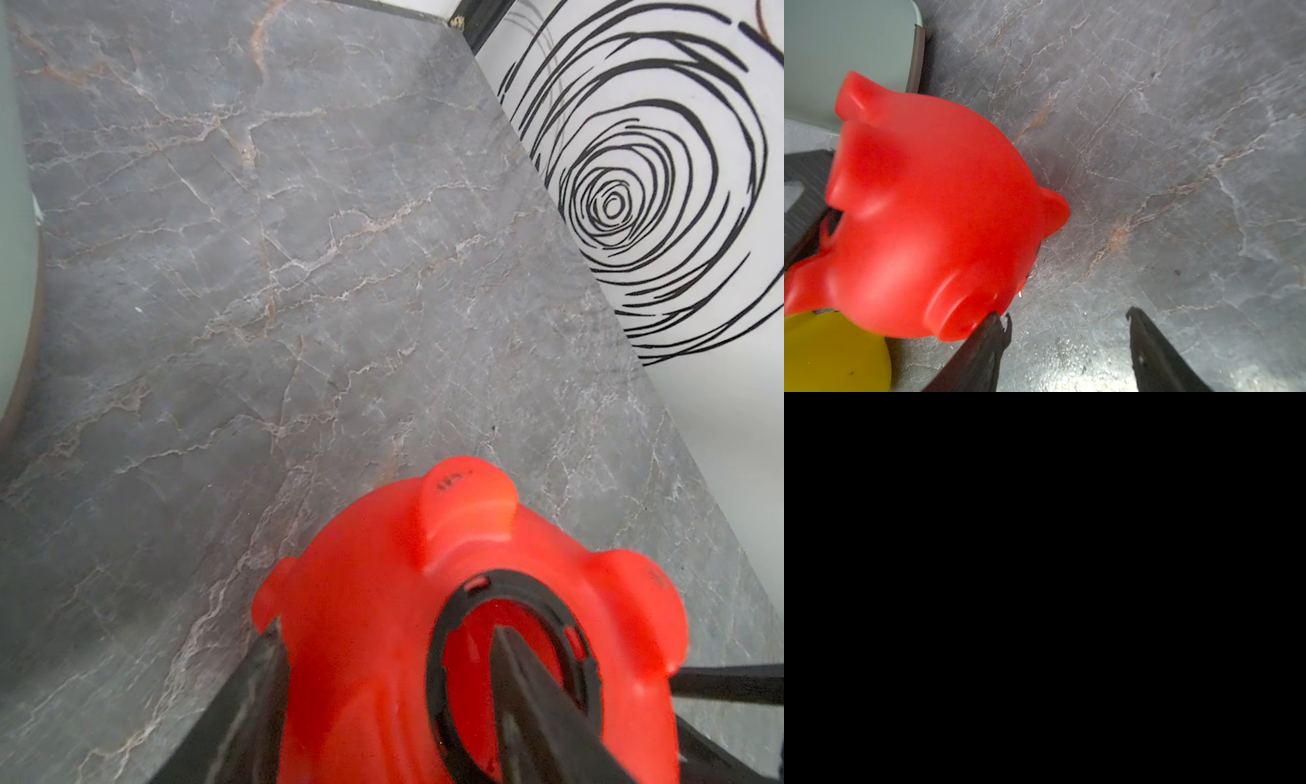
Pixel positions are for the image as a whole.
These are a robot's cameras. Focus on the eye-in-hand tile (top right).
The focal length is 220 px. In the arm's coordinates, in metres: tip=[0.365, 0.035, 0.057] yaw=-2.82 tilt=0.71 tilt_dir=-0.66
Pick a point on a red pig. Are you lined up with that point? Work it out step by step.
Red pig: at (927, 220)
Going straight down, the gripper lands at: (1099, 288)
Offset right in the image: about -0.032 m
Offset up in the image: about 0.039 m
Image right, in the arm's axes = (cos(yaw), sin(yaw)) = (cos(-2.82), sin(-2.82)) = (-0.949, -0.316)
Image up, in the arm's axes = (-sin(yaw), cos(yaw)) = (0.316, -0.949)
Move = offset right * image right + offset up * image up = -0.032 * (-0.949, -0.316) + 0.039 * (0.316, -0.949) = (0.043, -0.027) m
New position = tip + move = (0.365, 0.035) + (0.043, -0.027) = (0.408, 0.008) m
Distance to move = sqrt(0.043^2 + (-0.027)^2) = 0.051 m
Lined up (within 0.02 m)? 0.051 >= 0.02, so no
